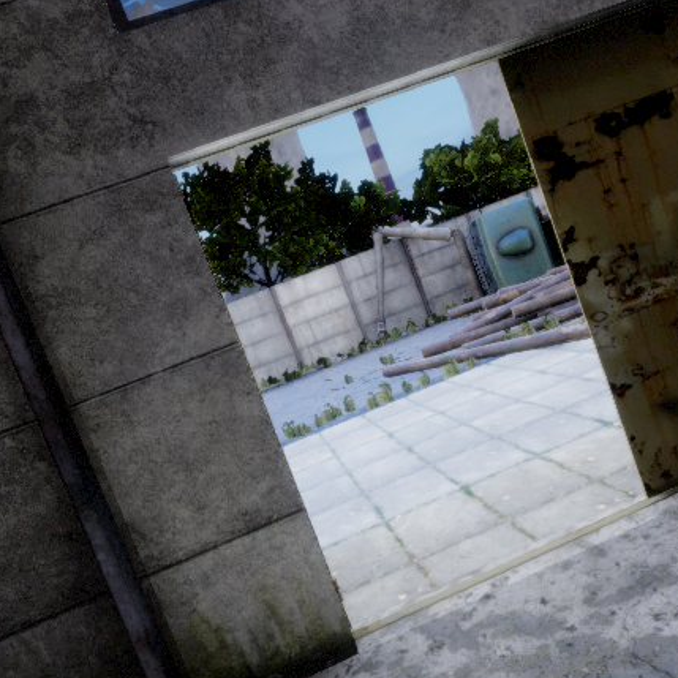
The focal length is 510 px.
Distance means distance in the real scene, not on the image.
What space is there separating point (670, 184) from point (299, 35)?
3294 mm

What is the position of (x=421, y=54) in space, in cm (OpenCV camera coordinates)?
(59, -211, 381)

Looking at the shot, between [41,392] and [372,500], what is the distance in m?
4.56

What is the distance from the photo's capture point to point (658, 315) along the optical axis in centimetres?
450

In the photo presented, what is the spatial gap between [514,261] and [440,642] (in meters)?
15.6

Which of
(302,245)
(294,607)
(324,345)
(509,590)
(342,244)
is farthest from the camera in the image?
(342,244)

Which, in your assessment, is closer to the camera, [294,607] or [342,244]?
[294,607]

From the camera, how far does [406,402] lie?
10708 mm

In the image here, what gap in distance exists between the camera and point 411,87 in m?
4.00

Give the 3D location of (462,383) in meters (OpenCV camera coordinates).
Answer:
(2.48, 0.91, 10.64)

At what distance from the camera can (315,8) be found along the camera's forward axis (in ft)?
12.0

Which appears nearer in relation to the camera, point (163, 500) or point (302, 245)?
point (163, 500)

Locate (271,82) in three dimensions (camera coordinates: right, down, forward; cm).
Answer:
(-50, -184, 360)

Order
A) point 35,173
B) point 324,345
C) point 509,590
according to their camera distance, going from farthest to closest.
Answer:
point 324,345
point 509,590
point 35,173

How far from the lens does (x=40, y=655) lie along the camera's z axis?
3.38 metres

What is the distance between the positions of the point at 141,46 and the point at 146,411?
101 inches

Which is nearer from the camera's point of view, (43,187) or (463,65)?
(43,187)

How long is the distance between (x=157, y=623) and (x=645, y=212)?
16.5ft

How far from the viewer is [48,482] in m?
3.36

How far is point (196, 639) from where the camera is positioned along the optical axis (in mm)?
3592

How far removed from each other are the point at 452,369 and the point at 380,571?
6939 millimetres

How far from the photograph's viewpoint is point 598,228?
4375 mm

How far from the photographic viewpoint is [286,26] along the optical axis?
3.61m
